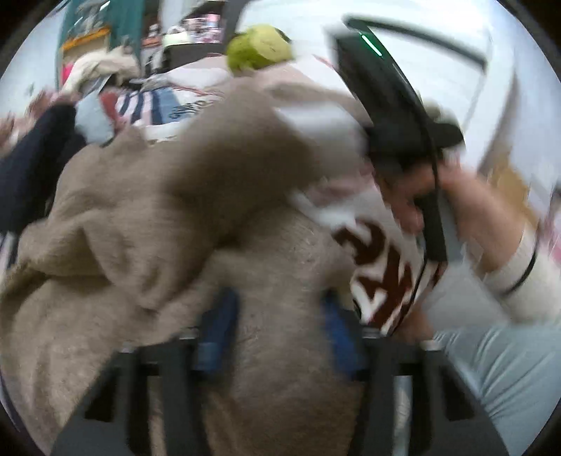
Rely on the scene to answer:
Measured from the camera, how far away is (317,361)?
0.097 metres

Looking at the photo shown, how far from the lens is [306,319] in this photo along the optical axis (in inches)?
4.22

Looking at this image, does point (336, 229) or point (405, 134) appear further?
point (336, 229)

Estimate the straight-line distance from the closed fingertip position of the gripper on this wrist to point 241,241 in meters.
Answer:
0.040

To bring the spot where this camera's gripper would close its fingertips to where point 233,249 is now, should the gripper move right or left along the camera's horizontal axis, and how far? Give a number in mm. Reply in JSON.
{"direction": "left", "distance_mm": 28}

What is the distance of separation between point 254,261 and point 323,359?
0.068 metres

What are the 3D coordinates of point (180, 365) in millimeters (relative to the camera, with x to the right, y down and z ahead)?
(-35, 45, 61)

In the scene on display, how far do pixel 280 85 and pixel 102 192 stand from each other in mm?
329

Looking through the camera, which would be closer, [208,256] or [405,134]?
[405,134]

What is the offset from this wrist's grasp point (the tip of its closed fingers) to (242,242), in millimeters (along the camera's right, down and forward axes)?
(-23, -31, 5)

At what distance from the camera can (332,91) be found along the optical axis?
31.3 cm

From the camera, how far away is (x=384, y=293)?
0.602 ft

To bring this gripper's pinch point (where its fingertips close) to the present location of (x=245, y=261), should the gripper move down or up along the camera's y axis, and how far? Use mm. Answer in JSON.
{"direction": "up", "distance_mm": 21}

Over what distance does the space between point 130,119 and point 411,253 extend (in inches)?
28.80

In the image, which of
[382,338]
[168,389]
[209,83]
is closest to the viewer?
[168,389]

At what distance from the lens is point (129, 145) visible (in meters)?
0.252

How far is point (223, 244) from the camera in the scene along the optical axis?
13.9 centimetres

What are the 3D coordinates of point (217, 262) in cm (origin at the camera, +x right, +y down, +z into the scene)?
(-3.8, 1.6, 12.9)

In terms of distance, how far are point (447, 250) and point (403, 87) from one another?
137 millimetres

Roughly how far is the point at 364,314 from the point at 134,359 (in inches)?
6.74

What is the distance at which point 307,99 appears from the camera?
0.970 ft

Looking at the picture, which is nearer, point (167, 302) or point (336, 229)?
point (167, 302)

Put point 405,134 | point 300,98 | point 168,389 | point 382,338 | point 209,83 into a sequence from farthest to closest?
point 209,83 > point 300,98 > point 405,134 > point 382,338 > point 168,389

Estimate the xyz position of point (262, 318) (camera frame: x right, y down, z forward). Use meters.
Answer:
(-0.009, 0.043, 0.107)

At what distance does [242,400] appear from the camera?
0.084 meters

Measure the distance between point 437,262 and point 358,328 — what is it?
0.127 metres

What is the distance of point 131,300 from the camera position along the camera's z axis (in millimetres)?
120
